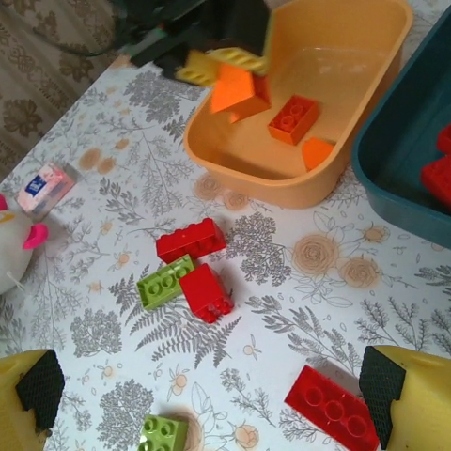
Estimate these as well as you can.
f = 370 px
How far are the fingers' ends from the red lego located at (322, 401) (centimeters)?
about 20.3 centimeters
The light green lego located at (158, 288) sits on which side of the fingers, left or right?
left
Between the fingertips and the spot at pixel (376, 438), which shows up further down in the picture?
the spot at pixel (376, 438)
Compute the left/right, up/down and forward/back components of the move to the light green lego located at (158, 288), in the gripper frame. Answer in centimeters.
left: 4.9 centimeters, down: 14.1 centimeters, forward: 23.7 centimeters
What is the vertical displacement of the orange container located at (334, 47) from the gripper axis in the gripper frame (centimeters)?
up: 8.0 centimeters
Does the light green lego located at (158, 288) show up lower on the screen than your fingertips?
no
